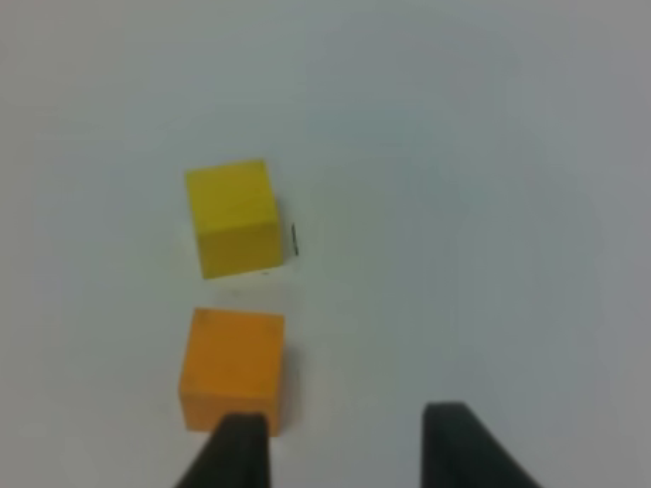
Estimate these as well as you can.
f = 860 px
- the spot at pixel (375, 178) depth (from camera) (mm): 478
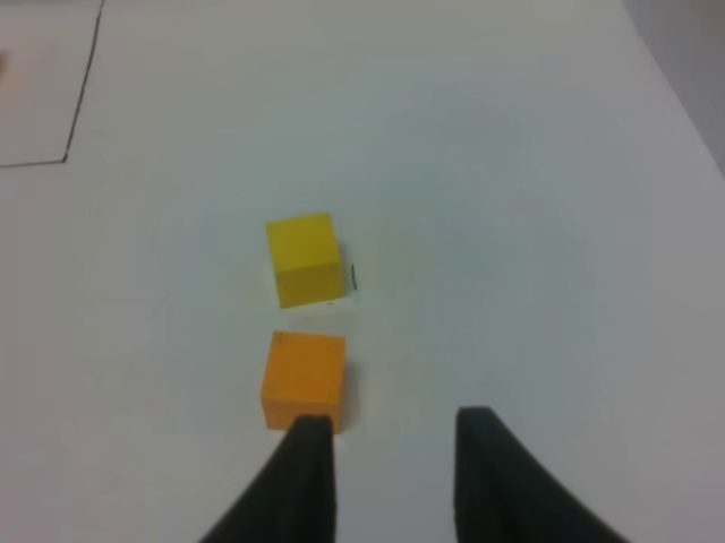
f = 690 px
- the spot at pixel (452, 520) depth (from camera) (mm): 353
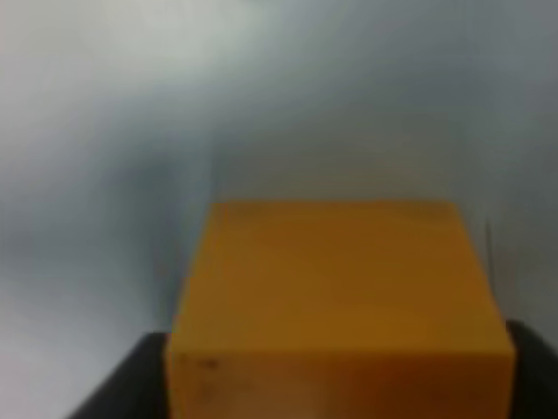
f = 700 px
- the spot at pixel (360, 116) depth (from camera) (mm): 109
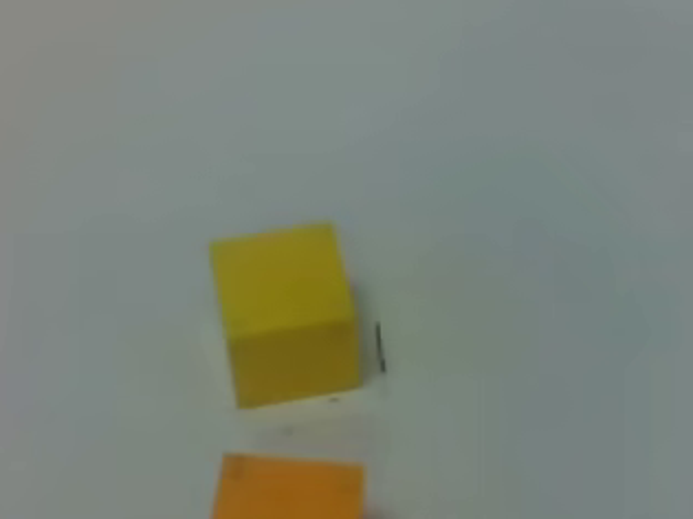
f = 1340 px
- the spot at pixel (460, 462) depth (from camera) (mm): 418
